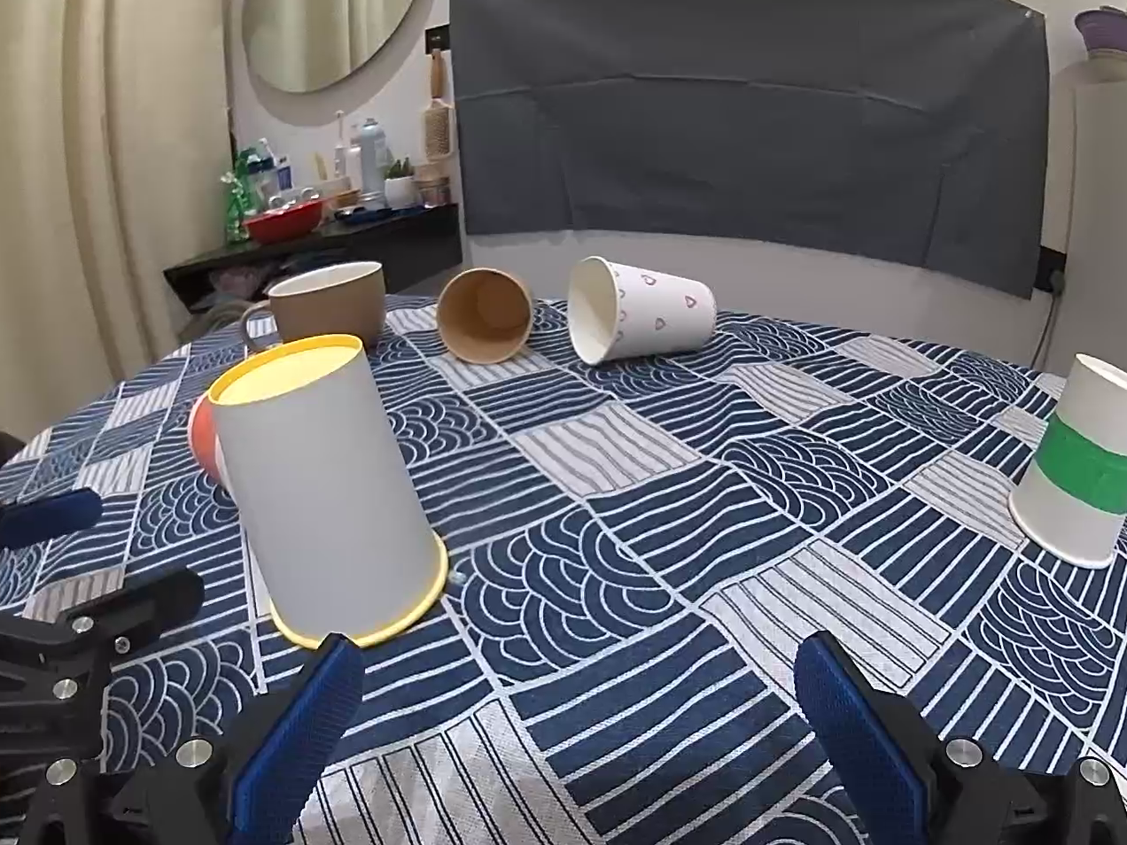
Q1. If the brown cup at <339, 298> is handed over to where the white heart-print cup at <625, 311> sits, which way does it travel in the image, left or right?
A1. right

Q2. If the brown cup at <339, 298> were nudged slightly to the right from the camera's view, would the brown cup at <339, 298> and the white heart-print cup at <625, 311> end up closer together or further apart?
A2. closer together

